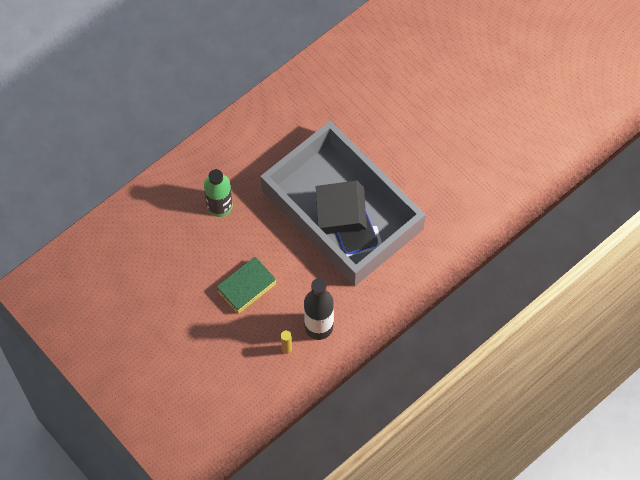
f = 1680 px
Question: What is the Euclidean distance between the bottle at column 318, row 311 and the box at column 341, row 207?
A: 0.9 ft B: 2.5 ft C: 4.3 ft D: 1.5 ft
Answer: A

Question: What is the Euclidean distance between point column 336, row 241 and the sponge at column 246, row 285?
A: 0.4 ft B: 0.7 ft C: 1.4 ft D: 0.2 ft
Answer: B

Question: What is the Euclidean distance between point column 273, row 462 and point column 295, row 205?
A: 1.0 ft B: 1.8 ft C: 0.6 ft D: 3.3 ft
Answer: D

Question: What is the Euclidean distance between point column 385, row 248 and point column 35, row 171?
A: 4.8 ft B: 10.9 ft C: 3.2 ft D: 7.3 ft
Answer: A

Question: What is the Euclidean distance between point column 144, row 248 and point column 292, row 155?
A: 1.2 ft B: 0.7 ft
Answer: A

Question: Could you estimate how far point column 295, row 205 is from the camera?
A: 11.6 ft B: 6.6 ft
Answer: A

